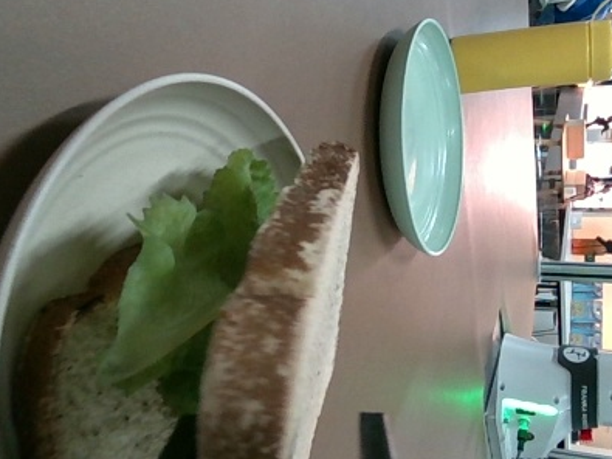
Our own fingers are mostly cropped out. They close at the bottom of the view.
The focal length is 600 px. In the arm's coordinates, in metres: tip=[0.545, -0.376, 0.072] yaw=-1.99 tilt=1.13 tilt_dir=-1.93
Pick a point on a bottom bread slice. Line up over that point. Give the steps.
Bottom bread slice: at (79, 383)
Going straight down, the gripper lands at: (113, 413)
Gap right in the picture ≈ -0.013 m
Gap up in the picture ≈ 0.014 m
Picture right, in the arm's axes = (cos(yaw), sin(yaw)) = (cos(-1.99), sin(-1.99)) = (-0.407, -0.913)
Picture up, in the arm's axes = (-sin(yaw), cos(yaw)) = (0.913, -0.407)
Move = gap right × picture right + gap up × picture up = -0.013 × (-0.407, -0.913) + 0.014 × (0.913, -0.407) = (0.018, 0.006) m
Goal = tip + move = (0.545, -0.376) + (0.018, 0.006) = (0.563, -0.370) m
Length of the move = √(0.018² + 0.006²) = 0.019 m
Lined up to begin with (within 0.02 m)? 0.019 < 0.02, so yes
